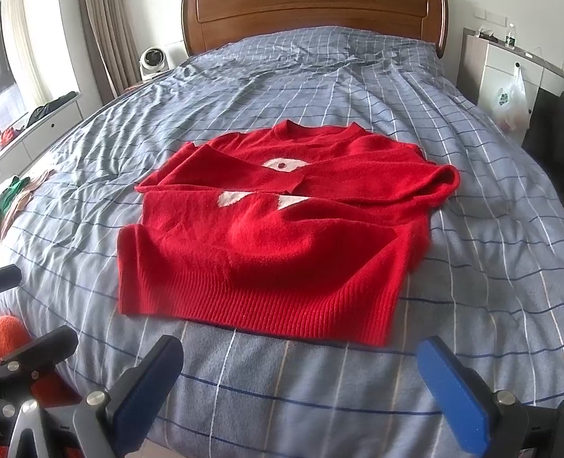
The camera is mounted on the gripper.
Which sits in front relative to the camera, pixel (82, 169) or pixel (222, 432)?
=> Pixel (222, 432).
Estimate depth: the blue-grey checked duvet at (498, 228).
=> Looks like 283 millimeters.
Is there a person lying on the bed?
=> No, there is no person lying on the bed.
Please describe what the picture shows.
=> The picture shows a red knitted garment with its sleeves folded across it, lying on a bed with a checked grey-blue cover and a wooden headboard, with gripper parts visible at the lower edges.
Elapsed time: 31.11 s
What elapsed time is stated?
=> 31.11 seconds
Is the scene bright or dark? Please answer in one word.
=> Bright
